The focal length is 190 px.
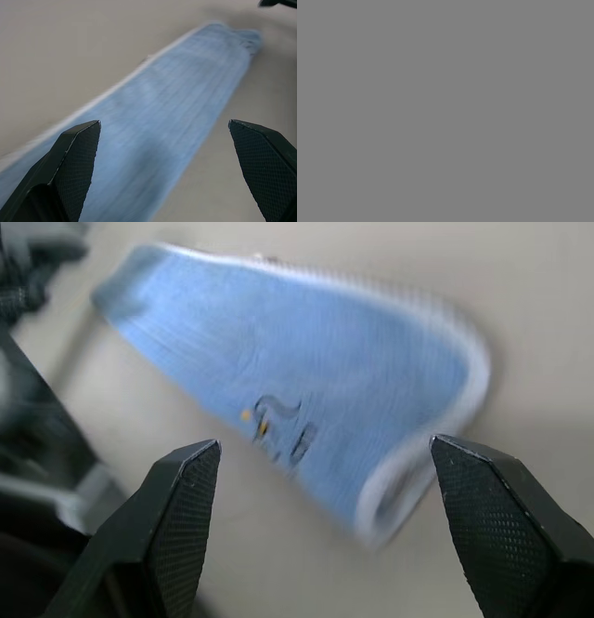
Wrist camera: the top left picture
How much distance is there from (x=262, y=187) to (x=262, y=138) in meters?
0.019

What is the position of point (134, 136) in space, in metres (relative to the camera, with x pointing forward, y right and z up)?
(0.170, -0.013, -0.023)

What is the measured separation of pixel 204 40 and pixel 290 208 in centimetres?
29.4

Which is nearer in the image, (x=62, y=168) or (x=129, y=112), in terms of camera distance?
(x=62, y=168)

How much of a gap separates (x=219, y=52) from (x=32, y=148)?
0.276 m

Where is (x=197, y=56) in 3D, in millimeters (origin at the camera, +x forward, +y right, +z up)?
(271, 71, 79)

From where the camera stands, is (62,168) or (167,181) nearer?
(62,168)

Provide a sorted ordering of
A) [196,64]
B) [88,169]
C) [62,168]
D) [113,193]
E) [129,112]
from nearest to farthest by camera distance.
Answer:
[62,168], [88,169], [113,193], [129,112], [196,64]

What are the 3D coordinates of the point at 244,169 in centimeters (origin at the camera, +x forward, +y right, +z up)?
(8.9, 4.6, -2.8)

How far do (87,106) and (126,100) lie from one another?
1.61 inches

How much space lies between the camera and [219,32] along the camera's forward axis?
34.1 cm

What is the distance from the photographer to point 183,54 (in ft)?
0.881

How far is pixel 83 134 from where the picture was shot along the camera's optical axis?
8.0 centimetres

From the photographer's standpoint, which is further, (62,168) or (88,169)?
(88,169)

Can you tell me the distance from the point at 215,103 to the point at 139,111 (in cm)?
8.7

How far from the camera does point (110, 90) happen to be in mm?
208

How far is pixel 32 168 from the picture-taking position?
62mm

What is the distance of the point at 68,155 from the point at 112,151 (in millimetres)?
95

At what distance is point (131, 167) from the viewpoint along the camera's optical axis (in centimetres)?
15.2

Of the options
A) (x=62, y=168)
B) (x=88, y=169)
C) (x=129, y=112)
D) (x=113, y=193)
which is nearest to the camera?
(x=62, y=168)

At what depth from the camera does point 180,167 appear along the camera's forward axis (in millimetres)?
160

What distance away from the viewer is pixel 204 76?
0.240 m

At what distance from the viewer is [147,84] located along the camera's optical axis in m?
0.217
